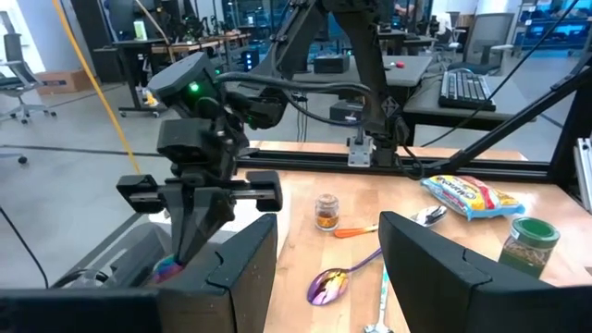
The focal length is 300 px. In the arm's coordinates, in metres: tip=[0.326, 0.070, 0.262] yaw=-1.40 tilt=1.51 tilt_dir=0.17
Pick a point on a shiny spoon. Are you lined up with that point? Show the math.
Shiny spoon: at (327, 287)
Going straight down, the gripper lands: below the picture
Error right in the picture ≈ 0.019 m
Error up in the picture ≈ 0.215 m
Picture right, in the arm's axes = (cos(yaw), sin(yaw)) = (cos(-1.40), sin(-1.40)) = (0.170, -0.985)
Picture up, in the arm's axes = (-sin(yaw), cos(yaw)) = (0.985, 0.170)
Move = error right × picture right + error up × picture up = 0.019 × (0.170, -0.985) + 0.215 × (0.985, 0.170) = (0.215, 0.018) m
Goal = tip + move = (0.326, 0.070) + (0.215, 0.018) = (0.541, 0.088) m
Distance to move = √(0.215² + 0.018²) = 0.216 m
Lined up (within 0.02 m)? 0.216 ≥ 0.02, so no
